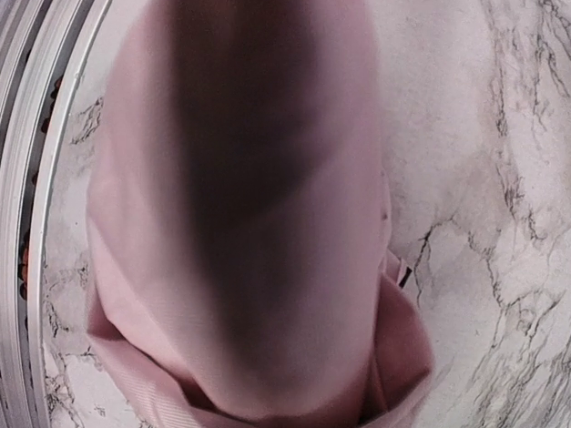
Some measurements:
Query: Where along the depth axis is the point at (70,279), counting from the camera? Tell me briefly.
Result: I'd estimate 11.1 cm.
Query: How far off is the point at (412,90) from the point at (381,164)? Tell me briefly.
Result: ~3.3 cm
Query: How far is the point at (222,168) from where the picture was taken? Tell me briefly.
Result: Somewhere near 8.4 cm.
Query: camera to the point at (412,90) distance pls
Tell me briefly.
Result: It's 10.8 cm away.
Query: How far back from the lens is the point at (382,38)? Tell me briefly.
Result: That's 10.5 cm.
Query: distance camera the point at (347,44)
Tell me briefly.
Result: Approximately 9.9 cm.
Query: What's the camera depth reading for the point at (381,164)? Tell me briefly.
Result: About 10.7 cm.
